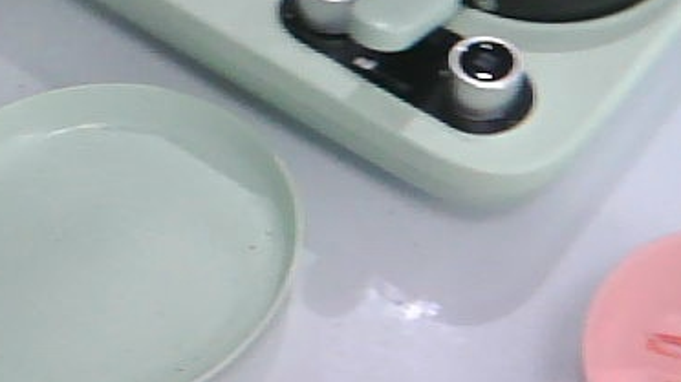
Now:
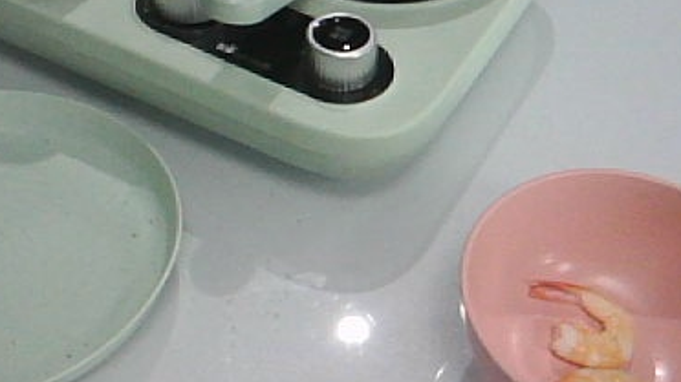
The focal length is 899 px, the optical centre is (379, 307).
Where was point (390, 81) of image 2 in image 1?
[529, 111]
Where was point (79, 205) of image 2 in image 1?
[200, 209]
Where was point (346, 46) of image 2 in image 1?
[489, 75]
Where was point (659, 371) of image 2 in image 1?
out of view
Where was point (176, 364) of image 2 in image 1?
out of view
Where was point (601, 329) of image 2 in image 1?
out of view
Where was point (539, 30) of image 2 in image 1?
out of view
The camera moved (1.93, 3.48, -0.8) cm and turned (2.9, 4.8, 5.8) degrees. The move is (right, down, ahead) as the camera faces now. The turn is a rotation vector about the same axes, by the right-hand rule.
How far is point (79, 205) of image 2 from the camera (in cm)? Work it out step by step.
Match in image 1: (200, 209)
Lens distortion: small
Without the rotation = (200, 209) rotated by (-2.9, -4.8, -5.8) degrees = (114, 276)
Disparity in y = 276 - 205 = 71 px
Pixels from centre = 276 - 307 = -31 px
Depth = (focal length * move down - pixels from centre * move ahead) / disparity = (899 * 3.48 - (-31) * (-0.8)) / 71 = (3128.52 - 24.8) / 71 = 3103.72 / 71 = 43.7 cm
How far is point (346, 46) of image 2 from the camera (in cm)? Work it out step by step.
Match in image 1: (489, 75)
Lens distortion: small
Without the rotation = (489, 75) rotated by (-2.9, -4.8, -5.8) degrees = (391, 118)
Disparity in y = 118 - 46 = 72 px
Pixels from centre = 118 - 307 = -189 px
Depth = (focal length * move down - pixels from centre * move ahead) / disparity = (899 * 3.48 - (-189) * (-0.8)) / 72 = (3128.52 - 151.2) / 72 = 2977.32 / 72 = 41.4 cm
